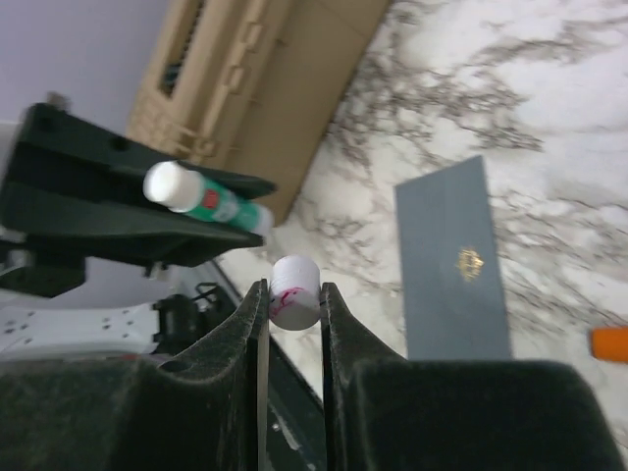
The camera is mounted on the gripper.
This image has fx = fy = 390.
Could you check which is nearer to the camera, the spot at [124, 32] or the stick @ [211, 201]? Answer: the stick @ [211, 201]
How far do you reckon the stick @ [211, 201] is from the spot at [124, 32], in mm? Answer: 625mm
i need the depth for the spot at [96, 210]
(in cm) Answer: 19cm
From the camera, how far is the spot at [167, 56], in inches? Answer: 20in
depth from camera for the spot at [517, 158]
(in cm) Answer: 37cm
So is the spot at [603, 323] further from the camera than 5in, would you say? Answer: yes
